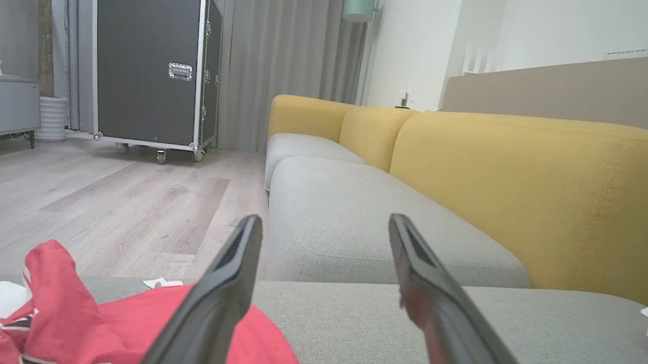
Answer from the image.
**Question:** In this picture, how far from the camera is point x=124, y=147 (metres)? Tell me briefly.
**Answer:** 2.63 metres.

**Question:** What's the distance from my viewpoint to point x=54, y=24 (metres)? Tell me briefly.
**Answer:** That's 2.76 metres.

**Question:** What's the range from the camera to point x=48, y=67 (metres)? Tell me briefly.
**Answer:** 2.53 metres from the camera.

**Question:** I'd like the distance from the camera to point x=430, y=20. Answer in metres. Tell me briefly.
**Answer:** Approximately 2.12 metres.

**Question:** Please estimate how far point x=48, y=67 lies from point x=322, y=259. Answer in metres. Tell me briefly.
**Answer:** The distance is about 3.08 metres.

